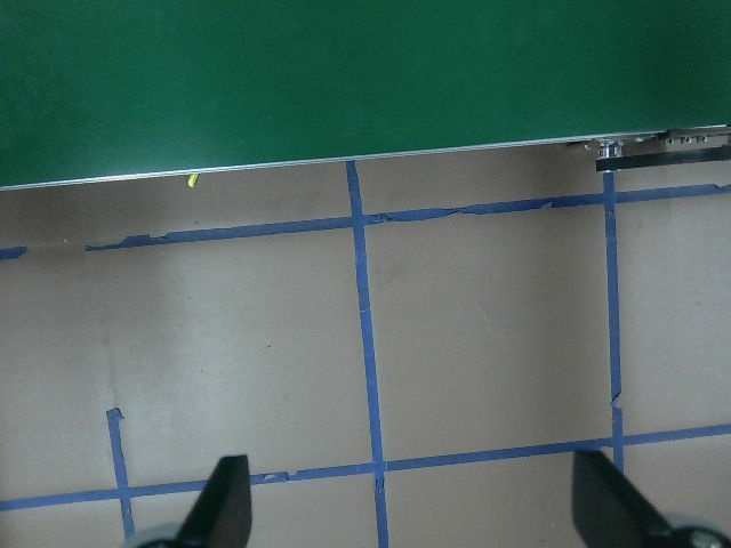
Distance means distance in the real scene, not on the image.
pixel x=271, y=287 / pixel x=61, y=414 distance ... 23.5 cm
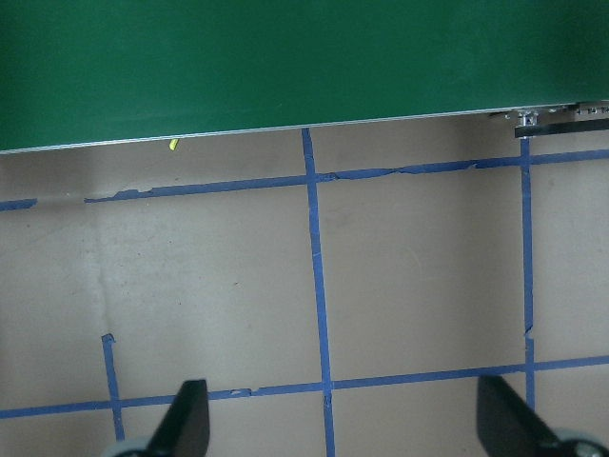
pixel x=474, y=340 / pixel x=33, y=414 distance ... 52.5 cm
